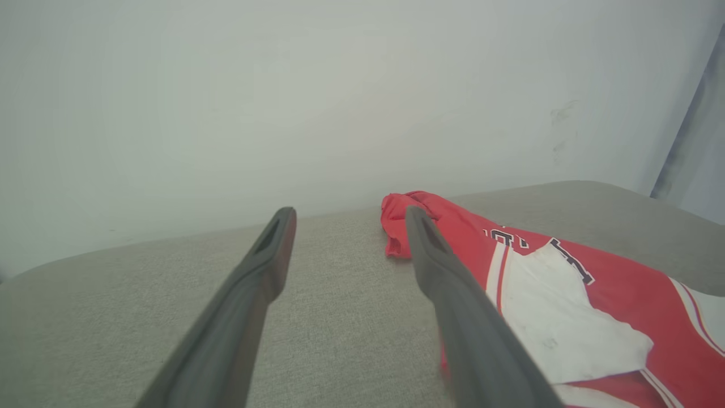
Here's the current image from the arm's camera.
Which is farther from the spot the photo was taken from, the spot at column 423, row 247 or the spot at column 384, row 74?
The spot at column 384, row 74.
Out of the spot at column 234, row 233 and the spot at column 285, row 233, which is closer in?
The spot at column 285, row 233.
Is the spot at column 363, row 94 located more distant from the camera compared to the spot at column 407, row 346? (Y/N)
Y.
